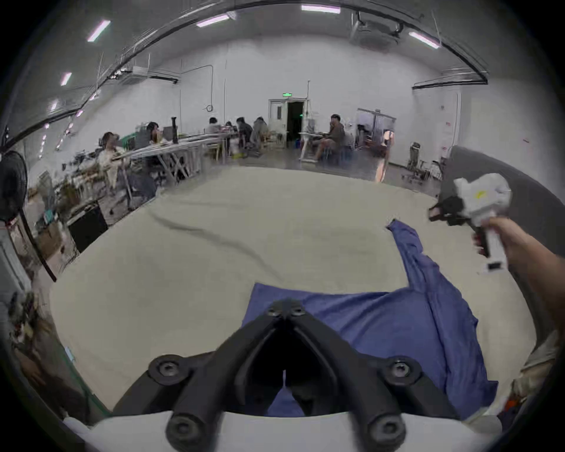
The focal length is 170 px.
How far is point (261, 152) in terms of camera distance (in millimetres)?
4672

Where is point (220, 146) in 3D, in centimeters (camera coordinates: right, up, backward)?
(-179.0, 231.8, -429.0)

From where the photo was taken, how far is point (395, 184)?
3.39 metres

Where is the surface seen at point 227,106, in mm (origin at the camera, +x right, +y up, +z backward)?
(-2379, 5131, -5715)

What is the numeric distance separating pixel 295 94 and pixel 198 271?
7.21 m

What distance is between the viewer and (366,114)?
520.6 cm

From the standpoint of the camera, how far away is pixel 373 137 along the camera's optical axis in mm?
5670

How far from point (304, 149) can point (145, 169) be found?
11.657 feet

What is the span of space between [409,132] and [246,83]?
279.94 inches

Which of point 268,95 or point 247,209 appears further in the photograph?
point 268,95

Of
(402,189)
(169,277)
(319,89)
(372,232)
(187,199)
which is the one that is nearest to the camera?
(169,277)

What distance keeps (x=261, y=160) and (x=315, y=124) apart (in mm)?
3430

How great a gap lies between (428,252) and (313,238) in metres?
0.44

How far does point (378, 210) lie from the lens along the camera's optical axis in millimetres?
708

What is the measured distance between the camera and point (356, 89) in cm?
467.9

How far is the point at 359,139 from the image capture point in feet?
19.14

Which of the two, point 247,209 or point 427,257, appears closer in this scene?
point 427,257

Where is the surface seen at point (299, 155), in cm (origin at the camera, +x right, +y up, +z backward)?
(53.6, 224.6, -498.7)

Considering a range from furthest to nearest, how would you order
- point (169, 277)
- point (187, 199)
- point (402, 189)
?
point (402, 189) → point (187, 199) → point (169, 277)

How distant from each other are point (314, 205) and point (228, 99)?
756.8 cm

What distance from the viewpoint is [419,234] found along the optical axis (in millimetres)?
543

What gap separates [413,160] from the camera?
11.787 feet

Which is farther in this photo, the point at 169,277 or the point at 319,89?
the point at 319,89
